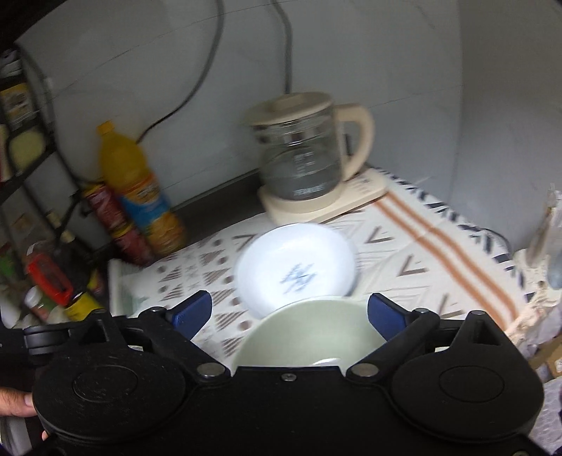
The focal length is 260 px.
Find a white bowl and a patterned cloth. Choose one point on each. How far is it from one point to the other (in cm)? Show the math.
White bowl: at (297, 262), depth ~ 39.6 cm
Patterned cloth: at (420, 254), depth ~ 35.6 cm
Gap across the image ~ 18.4 cm
Depth gap = 39.6 - 35.6 = 4.0 cm
Straight-line distance = sqrt(gap across the image**2 + depth gap**2) = sqrt(18.4**2 + 4.0**2) = 18.8 cm
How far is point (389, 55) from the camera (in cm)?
51.5
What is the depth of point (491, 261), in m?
0.31
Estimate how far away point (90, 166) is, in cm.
38.6
